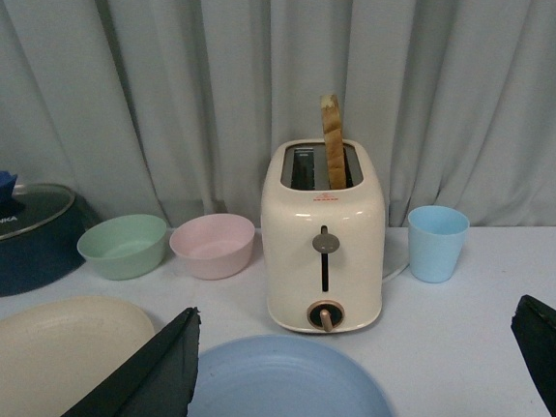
### To push the blue cup toward the gripper, which side of it should your hand go on, left or right, as seen from the camera?
right

### From the camera's view, to sweep the blue cup away from the gripper, do you sweep to the left?
no

